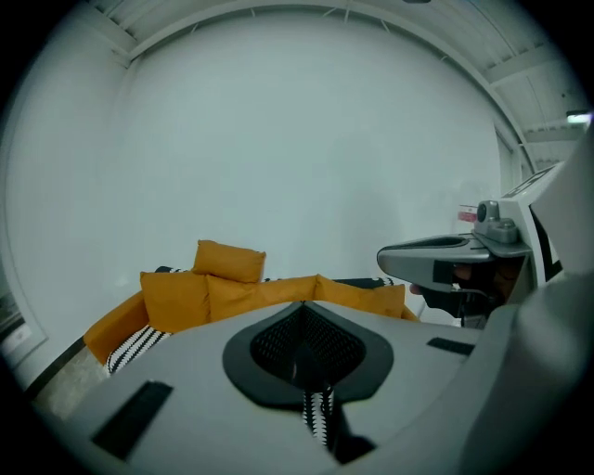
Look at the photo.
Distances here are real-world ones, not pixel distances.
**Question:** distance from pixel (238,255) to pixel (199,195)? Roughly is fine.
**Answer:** Roughly 38 cm.

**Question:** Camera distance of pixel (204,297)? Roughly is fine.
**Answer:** Close to 54 cm.

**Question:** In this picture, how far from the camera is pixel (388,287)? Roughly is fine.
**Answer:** It's roughly 65 cm from the lens.

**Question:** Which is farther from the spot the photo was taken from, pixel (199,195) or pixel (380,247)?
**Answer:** Pixel (380,247) is the more distant one.

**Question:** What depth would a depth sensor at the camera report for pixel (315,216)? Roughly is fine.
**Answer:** The camera is 68 cm from pixel (315,216).

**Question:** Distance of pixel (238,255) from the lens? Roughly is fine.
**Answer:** It's roughly 62 cm from the lens.

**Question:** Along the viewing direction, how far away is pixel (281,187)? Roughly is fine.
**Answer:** Maybe 64 cm.

